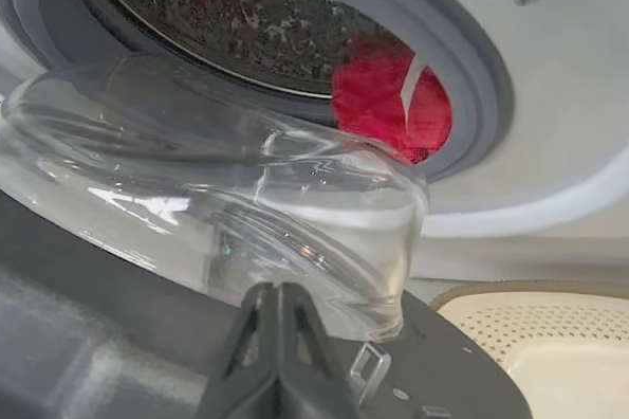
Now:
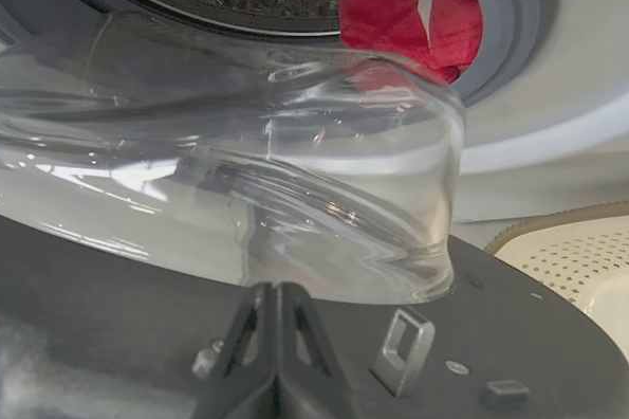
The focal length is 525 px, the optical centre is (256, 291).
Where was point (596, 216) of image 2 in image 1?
[526, 288]
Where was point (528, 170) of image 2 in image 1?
[475, 241]
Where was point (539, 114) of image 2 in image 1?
[490, 196]
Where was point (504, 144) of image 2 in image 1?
[458, 215]
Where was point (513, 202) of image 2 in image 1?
[458, 266]
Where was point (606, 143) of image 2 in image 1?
[540, 228]
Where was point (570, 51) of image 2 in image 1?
[521, 150]
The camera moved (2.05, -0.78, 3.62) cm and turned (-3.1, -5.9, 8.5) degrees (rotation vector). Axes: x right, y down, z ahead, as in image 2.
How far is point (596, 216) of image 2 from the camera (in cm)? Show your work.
Match in image 1: (526, 288)
Lens distortion: small
Corrected for the turn = (526, 288) rotated by (3.1, 5.9, -8.5) degrees = (594, 212)
Parallax in y = 212 − 216 = -4 px, too small to triangulate
Estimated depth ≈ 41.1 cm
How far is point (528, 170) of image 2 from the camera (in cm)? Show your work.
Match in image 1: (475, 241)
Lens distortion: small
Corrected for the turn = (475, 241) rotated by (3.1, 5.9, -8.5) degrees = (531, 171)
Parallax in x = 531 − 528 = 3 px, too small to triangulate
Estimated depth ≈ 37.6 cm
